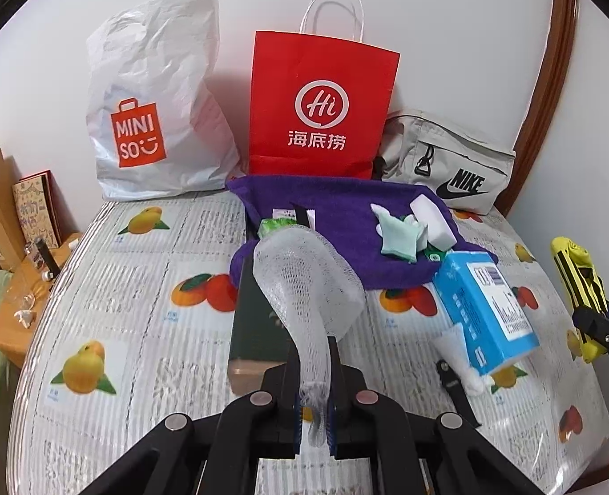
The spot at pixel 123,369 has a depth from the camera of 8 inches.
The distance separating the spot at pixel 480,164 and the spot at pixel 153,231 is roughly 25 inches.
In the real scene, the spot at pixel 123,369 and the spot at pixel 474,280 are separated by 16 inches, point to point.
Looking through the camera, the spot at pixel 474,280 is about 11 inches away.
